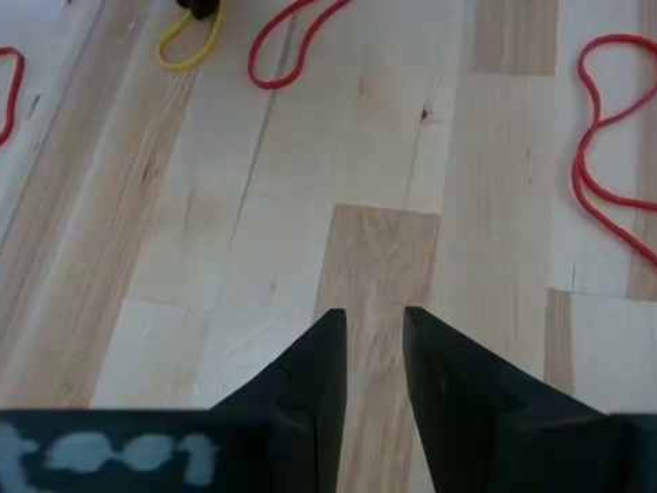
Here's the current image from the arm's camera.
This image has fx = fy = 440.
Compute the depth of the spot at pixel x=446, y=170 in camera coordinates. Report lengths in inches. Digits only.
7.6

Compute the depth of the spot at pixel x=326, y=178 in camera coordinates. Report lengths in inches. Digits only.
8.0

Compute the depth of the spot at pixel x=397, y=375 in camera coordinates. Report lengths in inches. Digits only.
6.6

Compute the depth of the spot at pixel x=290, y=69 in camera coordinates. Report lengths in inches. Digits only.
8.9

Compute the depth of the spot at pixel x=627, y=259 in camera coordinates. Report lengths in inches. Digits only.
6.6

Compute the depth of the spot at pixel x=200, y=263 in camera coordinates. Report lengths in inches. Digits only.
7.9

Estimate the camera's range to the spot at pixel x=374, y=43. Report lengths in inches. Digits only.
8.8

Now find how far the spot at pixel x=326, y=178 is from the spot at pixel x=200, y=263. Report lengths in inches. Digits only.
2.7

